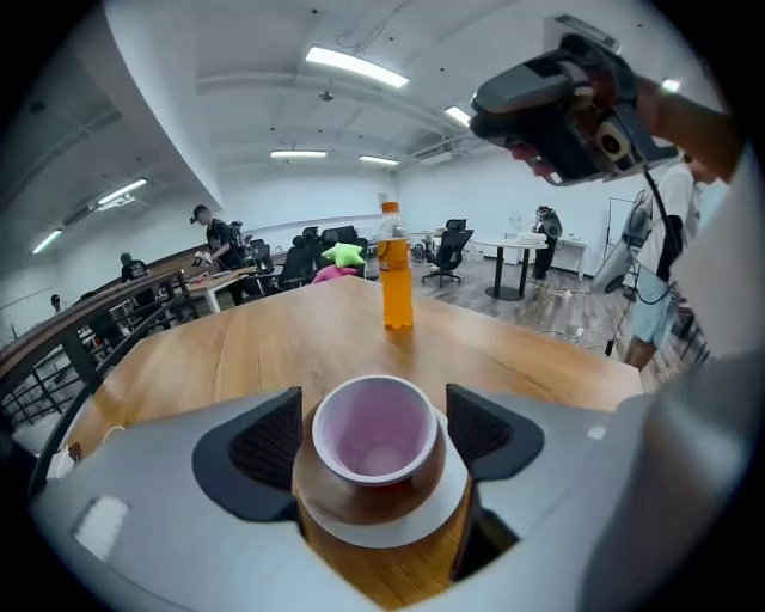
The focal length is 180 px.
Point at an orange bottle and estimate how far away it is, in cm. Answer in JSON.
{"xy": [391, 239], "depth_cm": 30.4}
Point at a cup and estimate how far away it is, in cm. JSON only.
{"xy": [389, 439], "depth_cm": 15.1}
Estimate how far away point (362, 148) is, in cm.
419.4
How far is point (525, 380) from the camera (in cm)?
19.6
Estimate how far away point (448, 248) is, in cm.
265.0
